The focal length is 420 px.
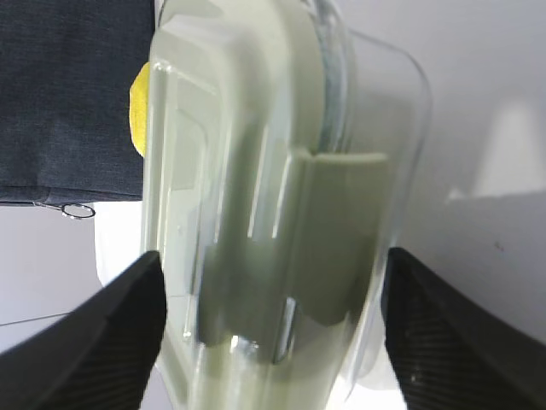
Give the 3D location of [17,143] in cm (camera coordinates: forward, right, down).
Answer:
(31.3, -19.0, -3.4)

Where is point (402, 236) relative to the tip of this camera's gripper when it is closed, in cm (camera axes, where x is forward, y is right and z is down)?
(0.6, 4.0, -1.1)

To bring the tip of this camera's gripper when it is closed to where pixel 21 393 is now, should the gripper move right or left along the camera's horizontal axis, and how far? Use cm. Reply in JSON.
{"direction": "left", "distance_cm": 3.4}

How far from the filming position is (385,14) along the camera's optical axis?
129 mm

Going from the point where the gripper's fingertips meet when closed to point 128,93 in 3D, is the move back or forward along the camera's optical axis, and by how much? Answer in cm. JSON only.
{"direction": "forward", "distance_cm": 22.2}

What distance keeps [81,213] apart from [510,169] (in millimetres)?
382

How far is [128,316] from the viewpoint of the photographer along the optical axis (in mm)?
93

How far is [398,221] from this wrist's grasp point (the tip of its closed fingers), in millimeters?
42

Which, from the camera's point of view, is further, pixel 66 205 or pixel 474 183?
pixel 66 205

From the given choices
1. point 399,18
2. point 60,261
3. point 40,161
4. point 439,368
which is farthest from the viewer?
point 60,261

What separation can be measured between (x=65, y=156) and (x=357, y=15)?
0.897 feet

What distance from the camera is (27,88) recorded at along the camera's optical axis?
12.08 inches

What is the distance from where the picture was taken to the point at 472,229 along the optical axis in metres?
0.106

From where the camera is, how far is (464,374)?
7.5 cm

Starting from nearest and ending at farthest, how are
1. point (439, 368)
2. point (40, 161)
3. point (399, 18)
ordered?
point (439, 368) → point (399, 18) → point (40, 161)

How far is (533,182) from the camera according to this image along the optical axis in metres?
0.092

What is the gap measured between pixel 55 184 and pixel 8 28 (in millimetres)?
117

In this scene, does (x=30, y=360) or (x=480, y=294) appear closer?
(x=30, y=360)

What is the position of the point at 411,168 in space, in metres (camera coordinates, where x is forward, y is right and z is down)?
(0.122, 0.040, -0.006)

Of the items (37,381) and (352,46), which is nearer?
(37,381)

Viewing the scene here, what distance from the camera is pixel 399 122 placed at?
125 millimetres

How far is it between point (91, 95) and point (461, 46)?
29.5cm

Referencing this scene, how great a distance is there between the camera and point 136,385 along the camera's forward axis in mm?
99

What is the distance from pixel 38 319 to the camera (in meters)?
1.028

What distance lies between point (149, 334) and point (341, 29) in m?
0.113

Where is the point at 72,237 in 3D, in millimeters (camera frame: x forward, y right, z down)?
(1008, -482, 113)

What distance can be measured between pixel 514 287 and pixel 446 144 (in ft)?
0.127
